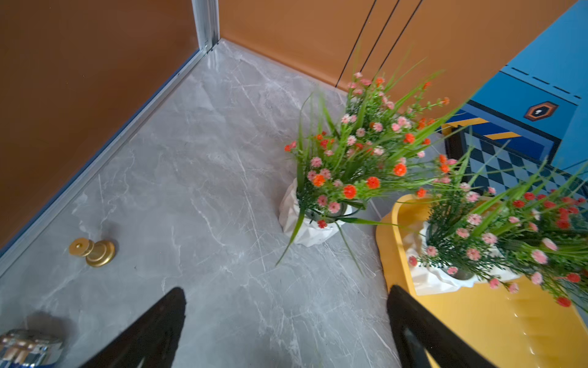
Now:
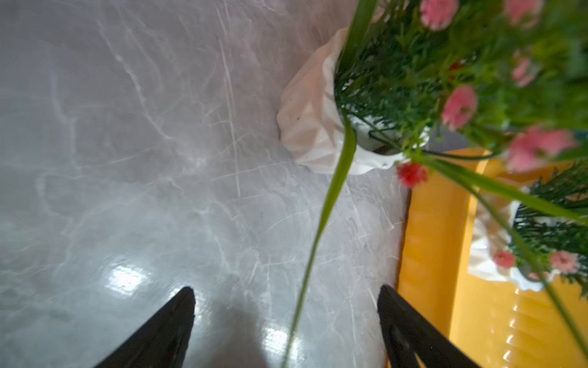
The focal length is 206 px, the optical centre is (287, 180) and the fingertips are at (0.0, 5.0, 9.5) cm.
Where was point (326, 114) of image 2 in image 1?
[297, 212]
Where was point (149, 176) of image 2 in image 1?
[215, 268]
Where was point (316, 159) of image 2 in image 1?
[302, 236]
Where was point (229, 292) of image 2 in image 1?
[268, 342]
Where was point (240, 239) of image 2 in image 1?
[270, 300]
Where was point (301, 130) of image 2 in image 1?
[290, 222]
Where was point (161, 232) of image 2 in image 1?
[223, 303]
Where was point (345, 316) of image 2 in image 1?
[361, 356]
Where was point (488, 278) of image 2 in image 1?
[441, 288]
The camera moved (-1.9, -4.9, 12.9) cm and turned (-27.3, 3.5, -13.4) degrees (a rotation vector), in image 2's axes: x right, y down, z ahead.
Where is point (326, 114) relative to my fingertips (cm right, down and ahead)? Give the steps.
Same point in image 1: (297, 212)
Lens distortion: small
With the camera's turn undone = (297, 212) rotated by (27.3, -3.5, 13.4) degrees = (288, 112)
Disparity in x = 288 − 326 = -38 px
Pixels from centre = 288 − 287 = 1 px
Depth = (focal length × move right − pixels from centre × move ahead) / disparity = (206 × (-1.9) − 1 × 12.9) / (-38) = (-391.4 − 12.9) / (-38) = -404.3 / (-38) = 10.6 cm
Right of the camera ≈ 2.0 cm
Down from the camera ≈ -3.2 cm
Offset = (right, down, depth) − fingertips = (2.0, -3.2, 10.6) − (0.0, 5.0, 9.5) = (2.0, -8.2, 1.1) cm
Between the fingers? no
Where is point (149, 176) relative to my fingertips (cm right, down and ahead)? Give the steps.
Same point in image 1: (215, 268)
Lens distortion: small
With the camera's turn undone = (215, 268) rotated by (27.3, -3.5, 13.4) degrees = (199, 147)
Disparity in x = 199 − 149 = 50 px
Pixels from centre = 199 − 287 = -88 px
Depth = (focal length × move right − pixels from centre × move ahead) / disparity = (206 × (-1.9) − (-88) × 12.9) / 50 = (-391.4 − (-1135.2)) / 50 = 743.8 / 50 = 14.9 cm
Right of the camera = (x − centre x) × depth / focal length = (149 − 287) × 14.9 / 206 = -10.0 cm
Down from the camera = (y − centre y) × depth / focal length = (176 − 180) × 14.9 / 206 = -0.3 cm
Offset = (right, down, depth) − fingertips = (-10.0, -0.3, 14.9) − (0.0, 5.0, 9.5) = (-10.0, -5.3, 5.4) cm
Between the fingers? no
